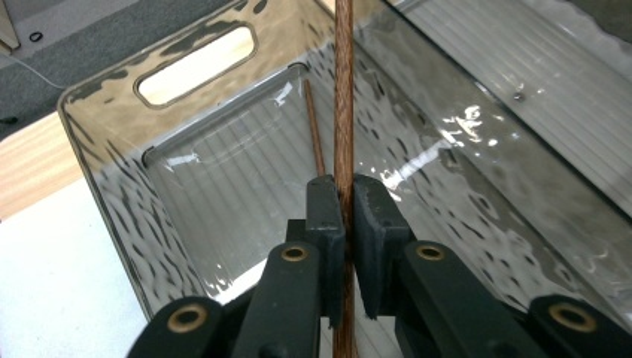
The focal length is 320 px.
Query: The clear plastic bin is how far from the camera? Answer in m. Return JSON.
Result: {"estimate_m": 0.234}
